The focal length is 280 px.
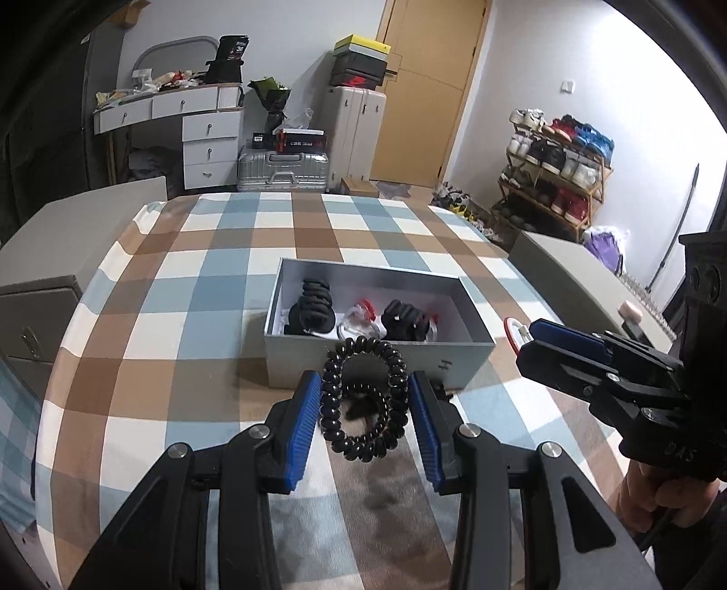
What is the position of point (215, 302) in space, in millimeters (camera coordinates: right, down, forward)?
(-160, -8, 271)

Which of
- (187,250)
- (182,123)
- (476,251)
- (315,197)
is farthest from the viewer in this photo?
(182,123)

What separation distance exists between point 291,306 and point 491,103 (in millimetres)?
2454

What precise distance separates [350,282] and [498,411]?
0.193m

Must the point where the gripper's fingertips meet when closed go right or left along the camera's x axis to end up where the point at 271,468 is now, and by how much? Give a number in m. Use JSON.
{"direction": "left", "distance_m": 0.025}

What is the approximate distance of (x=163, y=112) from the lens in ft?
2.981

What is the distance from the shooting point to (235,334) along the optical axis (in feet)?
0.811

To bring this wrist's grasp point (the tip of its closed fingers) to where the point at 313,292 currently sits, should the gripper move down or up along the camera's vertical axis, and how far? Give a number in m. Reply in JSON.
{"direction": "up", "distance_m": 0.050}

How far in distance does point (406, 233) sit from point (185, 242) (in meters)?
0.367

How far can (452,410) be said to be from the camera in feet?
0.296

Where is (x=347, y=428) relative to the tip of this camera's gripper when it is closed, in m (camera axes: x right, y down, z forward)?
(-0.012, 0.057, 0.073)

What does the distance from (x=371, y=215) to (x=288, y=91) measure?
1.501m

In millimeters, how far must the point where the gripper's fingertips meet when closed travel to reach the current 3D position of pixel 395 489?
107

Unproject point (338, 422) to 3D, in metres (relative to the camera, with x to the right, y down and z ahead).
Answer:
(-0.011, 0.049, 0.114)

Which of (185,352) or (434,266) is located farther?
(434,266)

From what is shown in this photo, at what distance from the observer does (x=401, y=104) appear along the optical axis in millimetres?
1752

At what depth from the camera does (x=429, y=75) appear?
5.225 feet

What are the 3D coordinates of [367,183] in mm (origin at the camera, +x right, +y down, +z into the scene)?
(22, -751, 1543)

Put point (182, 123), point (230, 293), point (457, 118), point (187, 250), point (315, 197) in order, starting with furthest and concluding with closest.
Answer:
point (457, 118) > point (182, 123) > point (315, 197) > point (187, 250) > point (230, 293)

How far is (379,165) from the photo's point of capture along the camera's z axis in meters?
2.101

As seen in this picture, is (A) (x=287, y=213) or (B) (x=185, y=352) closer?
(B) (x=185, y=352)

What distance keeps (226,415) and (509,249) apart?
5.641ft

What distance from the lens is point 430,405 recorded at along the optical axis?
0.305ft

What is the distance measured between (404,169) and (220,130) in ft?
5.099

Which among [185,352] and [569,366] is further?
[185,352]

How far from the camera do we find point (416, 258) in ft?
1.383

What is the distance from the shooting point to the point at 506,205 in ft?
5.122
